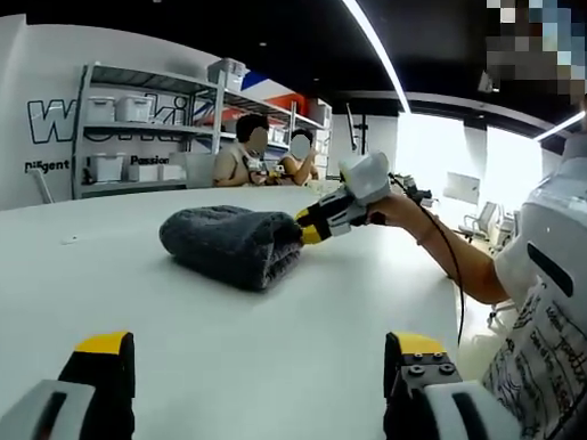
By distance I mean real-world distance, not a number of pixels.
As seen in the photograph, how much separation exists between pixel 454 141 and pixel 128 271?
6419 millimetres

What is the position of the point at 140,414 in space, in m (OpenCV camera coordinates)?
(-0.092, 0.123, 0.090)

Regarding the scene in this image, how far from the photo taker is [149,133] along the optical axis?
7.875 feet

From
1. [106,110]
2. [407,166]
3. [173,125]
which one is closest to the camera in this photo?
[106,110]

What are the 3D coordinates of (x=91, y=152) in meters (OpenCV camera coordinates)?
(-2.107, -0.751, 1.812)

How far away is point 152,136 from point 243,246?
2932mm

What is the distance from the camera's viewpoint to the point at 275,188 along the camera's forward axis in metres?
1.59

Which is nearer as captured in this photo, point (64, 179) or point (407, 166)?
point (64, 179)

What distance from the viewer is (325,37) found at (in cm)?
287.8

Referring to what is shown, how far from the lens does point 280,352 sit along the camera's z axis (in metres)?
0.18

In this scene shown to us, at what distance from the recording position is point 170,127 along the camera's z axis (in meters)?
1.98

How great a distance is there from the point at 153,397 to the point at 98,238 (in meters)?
0.39

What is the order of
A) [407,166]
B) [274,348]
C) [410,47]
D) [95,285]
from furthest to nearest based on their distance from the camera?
[407,166]
[410,47]
[95,285]
[274,348]

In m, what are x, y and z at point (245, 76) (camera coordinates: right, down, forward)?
(-0.796, -2.578, 3.722)

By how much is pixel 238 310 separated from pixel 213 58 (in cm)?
391.2

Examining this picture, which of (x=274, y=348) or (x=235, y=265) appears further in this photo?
(x=235, y=265)

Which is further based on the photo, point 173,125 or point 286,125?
point 286,125

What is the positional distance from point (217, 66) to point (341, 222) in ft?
10.48

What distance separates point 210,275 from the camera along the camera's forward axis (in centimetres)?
30.0

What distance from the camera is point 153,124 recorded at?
5.907 ft

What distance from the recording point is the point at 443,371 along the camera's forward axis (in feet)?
0.23

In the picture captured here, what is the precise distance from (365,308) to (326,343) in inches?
3.33

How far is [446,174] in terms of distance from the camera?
490.2 cm
